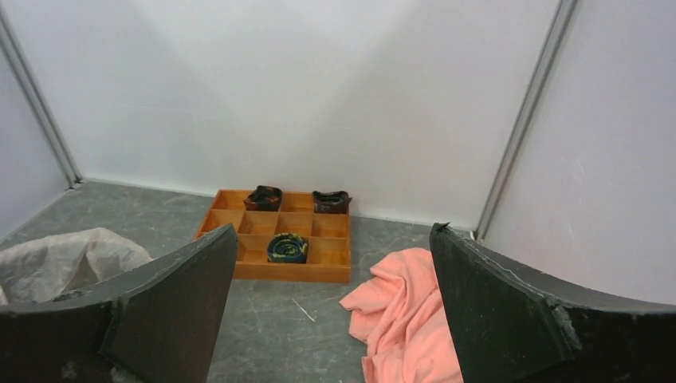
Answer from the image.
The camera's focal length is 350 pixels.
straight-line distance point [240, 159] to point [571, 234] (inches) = 29
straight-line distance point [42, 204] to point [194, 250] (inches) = 43
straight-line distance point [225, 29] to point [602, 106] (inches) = 28
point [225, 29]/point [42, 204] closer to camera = point [225, 29]
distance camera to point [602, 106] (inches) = 19
